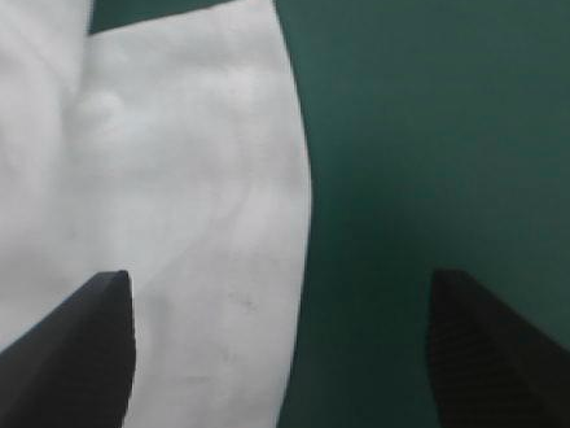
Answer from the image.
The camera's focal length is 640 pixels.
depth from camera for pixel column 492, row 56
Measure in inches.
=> 7.6 inches
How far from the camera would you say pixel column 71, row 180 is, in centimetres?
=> 21.1 centimetres
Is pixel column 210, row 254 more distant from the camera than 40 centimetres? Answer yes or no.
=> no
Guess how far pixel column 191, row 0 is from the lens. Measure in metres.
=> 0.204 metres
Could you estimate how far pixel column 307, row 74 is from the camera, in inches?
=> 7.9 inches
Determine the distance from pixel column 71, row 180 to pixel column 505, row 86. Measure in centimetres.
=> 14.1 centimetres
